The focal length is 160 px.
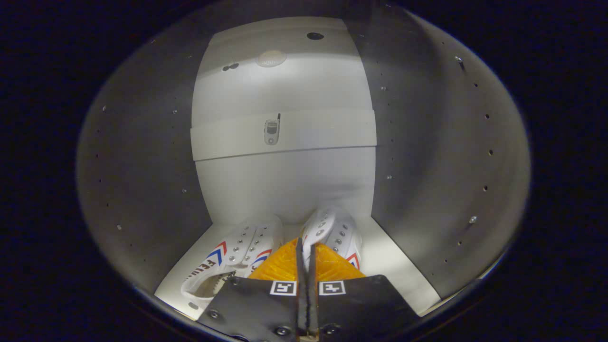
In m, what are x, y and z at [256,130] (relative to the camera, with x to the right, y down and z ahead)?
(-0.083, -0.085, 0.230)

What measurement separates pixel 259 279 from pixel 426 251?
0.16 m

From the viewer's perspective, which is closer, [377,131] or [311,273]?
[311,273]

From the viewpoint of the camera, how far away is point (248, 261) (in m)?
0.14

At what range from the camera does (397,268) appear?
0.14 meters

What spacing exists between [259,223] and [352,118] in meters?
0.24

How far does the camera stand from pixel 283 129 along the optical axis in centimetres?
23.2

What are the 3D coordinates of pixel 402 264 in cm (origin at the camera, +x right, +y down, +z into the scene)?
(12.1, 12.9, 14.2)

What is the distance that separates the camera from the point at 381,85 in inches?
6.93

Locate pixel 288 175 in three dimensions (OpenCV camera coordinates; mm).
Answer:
(-33, -2, 254)

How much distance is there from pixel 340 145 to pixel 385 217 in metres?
0.15

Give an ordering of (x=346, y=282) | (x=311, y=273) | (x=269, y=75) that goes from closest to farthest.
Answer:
(x=346, y=282), (x=311, y=273), (x=269, y=75)

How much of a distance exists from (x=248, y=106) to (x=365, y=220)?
0.31 metres

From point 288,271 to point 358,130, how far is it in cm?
24.0

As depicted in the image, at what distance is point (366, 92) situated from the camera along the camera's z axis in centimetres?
21.7

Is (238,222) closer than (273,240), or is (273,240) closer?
(273,240)

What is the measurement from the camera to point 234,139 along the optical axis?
0.23 m

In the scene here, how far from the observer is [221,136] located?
228mm

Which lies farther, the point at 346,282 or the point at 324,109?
the point at 324,109

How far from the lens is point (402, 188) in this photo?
173 millimetres

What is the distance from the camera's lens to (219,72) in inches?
7.47

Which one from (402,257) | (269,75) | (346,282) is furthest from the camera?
(269,75)

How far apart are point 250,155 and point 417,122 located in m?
0.24
